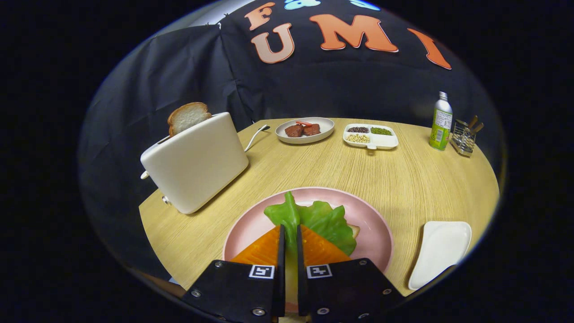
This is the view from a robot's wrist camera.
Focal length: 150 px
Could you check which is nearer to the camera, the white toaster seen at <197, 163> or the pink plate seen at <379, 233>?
the pink plate
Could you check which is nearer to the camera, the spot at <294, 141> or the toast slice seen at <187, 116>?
the toast slice seen at <187, 116>
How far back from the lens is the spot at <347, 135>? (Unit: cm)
about 39.0 cm
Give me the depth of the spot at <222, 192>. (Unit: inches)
about 11.8 in
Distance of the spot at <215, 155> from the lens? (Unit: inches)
about 10.4 in
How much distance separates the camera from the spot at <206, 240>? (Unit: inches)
about 7.5 in
